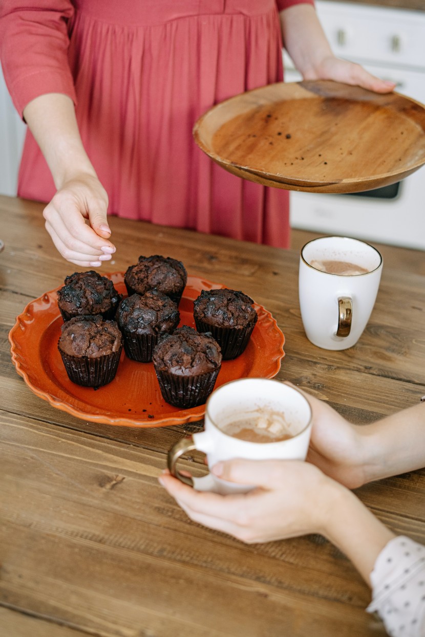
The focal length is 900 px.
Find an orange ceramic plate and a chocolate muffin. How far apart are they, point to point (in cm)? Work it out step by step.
Orange ceramic plate: pixel (131, 375), depth ≈ 95.6 cm
Chocolate muffin: pixel (187, 366), depth ≈ 88.8 cm
Difference across the image ≈ 6.2 cm
Depth difference = 95.6 - 88.8 = 6.8 cm
Distance = sqrt(difference across the image^2 + depth difference^2) = sqrt(6.2^2 + 6.8^2) = 9.2 cm
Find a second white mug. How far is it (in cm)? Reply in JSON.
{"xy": [338, 290], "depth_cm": 95.7}
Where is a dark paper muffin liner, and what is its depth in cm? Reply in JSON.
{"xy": [186, 388], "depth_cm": 88.8}
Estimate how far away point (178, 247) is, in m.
1.198
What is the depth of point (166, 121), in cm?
127.6
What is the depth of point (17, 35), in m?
1.111
